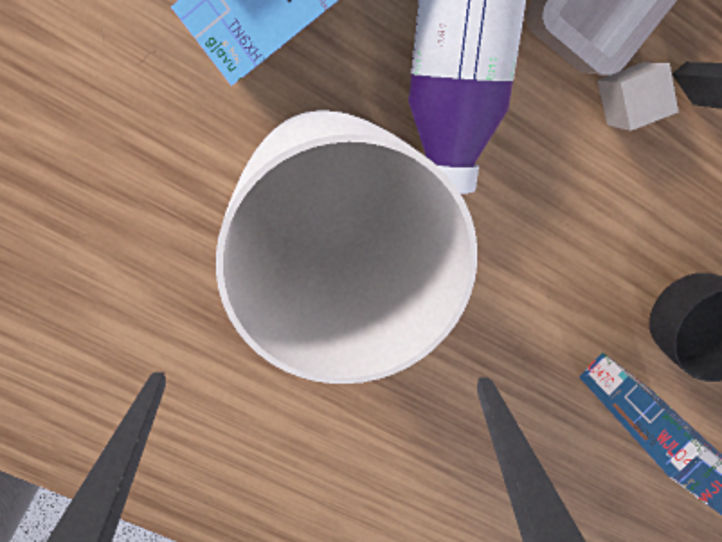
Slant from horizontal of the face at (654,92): 0 deg
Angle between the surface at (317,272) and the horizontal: 86 deg
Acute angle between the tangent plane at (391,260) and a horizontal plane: 87 deg
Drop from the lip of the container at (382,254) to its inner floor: 5.8 inches
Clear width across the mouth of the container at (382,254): 3.5 inches
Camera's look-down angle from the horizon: 70 deg
